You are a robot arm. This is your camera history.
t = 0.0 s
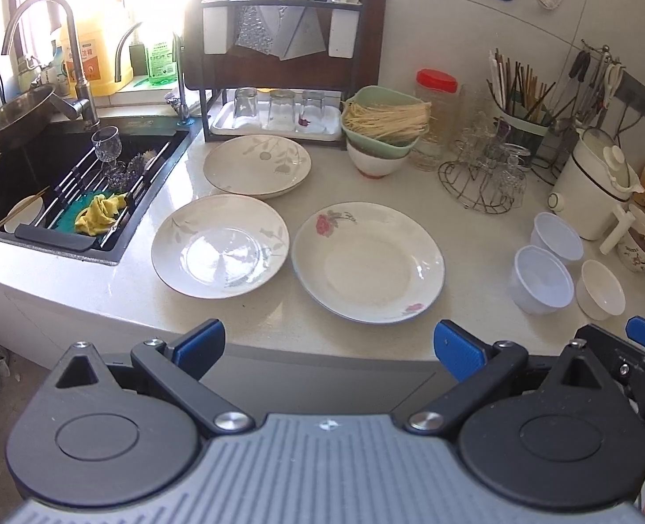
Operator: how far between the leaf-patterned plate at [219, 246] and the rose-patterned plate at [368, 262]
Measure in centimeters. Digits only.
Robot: 21.9
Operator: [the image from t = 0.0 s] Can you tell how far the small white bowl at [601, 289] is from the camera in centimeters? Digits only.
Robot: 47.2
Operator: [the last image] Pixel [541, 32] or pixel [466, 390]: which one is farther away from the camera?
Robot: pixel [541, 32]
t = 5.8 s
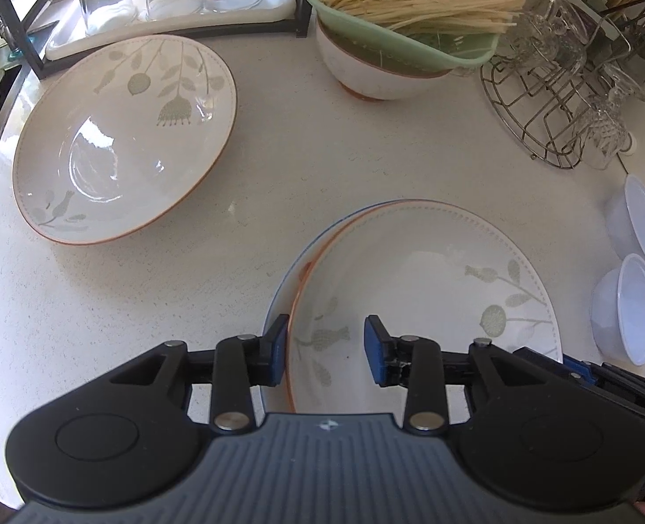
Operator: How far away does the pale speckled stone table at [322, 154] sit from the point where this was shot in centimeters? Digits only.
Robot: 24.6
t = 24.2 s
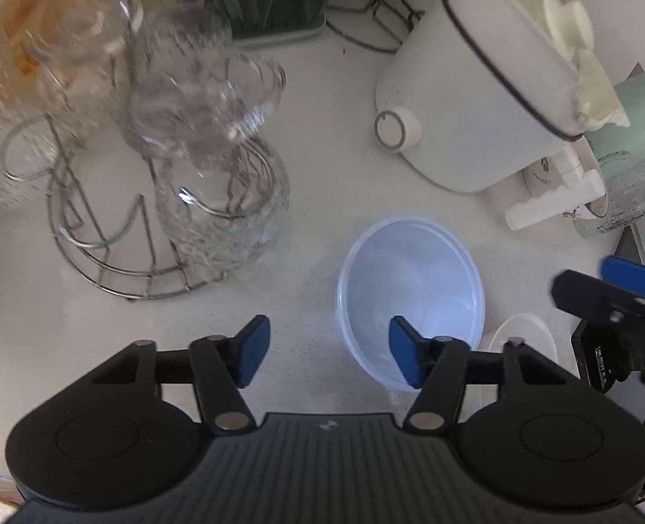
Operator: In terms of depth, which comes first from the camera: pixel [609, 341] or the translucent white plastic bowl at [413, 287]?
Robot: translucent white plastic bowl at [413, 287]
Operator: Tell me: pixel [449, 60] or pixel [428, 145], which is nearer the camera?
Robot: pixel [449, 60]
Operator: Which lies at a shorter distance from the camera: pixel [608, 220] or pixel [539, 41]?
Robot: pixel [539, 41]
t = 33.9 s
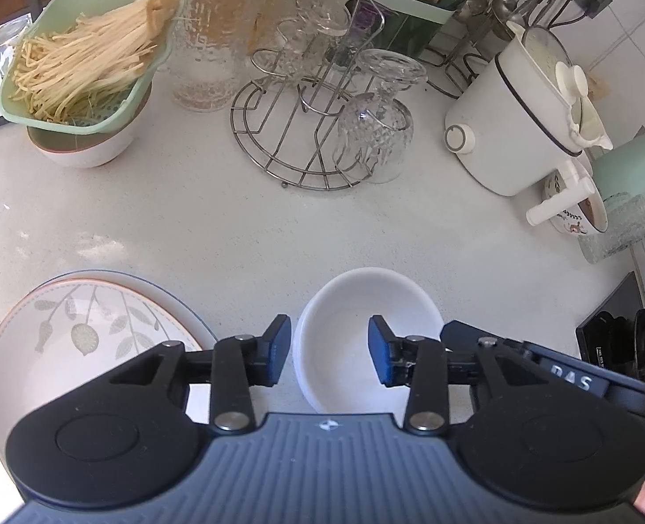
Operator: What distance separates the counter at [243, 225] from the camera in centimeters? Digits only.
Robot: 28.7
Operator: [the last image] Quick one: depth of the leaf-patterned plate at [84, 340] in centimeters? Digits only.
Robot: 18.8
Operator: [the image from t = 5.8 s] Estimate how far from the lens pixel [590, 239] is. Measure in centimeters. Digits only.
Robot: 28.8
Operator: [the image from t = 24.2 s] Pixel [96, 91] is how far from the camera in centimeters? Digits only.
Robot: 13.8
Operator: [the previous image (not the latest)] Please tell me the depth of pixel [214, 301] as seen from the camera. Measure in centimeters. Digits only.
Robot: 21.5
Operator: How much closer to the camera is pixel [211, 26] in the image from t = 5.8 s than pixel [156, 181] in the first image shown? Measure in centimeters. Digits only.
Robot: 30.6
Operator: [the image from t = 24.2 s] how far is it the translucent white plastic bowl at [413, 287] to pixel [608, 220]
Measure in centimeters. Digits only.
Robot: 36.9
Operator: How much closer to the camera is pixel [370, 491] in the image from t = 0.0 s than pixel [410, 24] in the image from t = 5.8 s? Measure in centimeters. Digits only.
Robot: 13.4
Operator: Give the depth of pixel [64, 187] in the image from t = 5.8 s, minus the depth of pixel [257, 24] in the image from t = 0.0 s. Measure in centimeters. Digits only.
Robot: -27.7
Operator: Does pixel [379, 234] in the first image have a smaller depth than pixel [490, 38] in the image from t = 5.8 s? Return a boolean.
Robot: false
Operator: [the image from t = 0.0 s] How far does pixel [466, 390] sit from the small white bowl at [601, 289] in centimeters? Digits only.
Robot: 64.4
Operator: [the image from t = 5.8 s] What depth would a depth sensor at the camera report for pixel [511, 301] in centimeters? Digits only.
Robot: 20.1
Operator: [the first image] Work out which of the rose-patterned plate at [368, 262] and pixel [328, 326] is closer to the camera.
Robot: pixel [328, 326]
